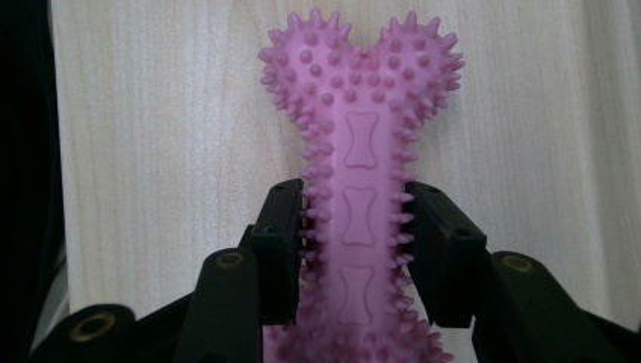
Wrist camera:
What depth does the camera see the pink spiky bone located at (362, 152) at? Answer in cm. 7.5
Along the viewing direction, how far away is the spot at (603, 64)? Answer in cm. 11.7
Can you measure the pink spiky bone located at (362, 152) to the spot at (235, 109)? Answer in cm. 6.2
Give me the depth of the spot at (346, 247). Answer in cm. 7.3
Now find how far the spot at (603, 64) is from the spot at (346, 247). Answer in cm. 11.9
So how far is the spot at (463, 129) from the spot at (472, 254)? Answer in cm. 6.5
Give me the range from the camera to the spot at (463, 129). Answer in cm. 11.7
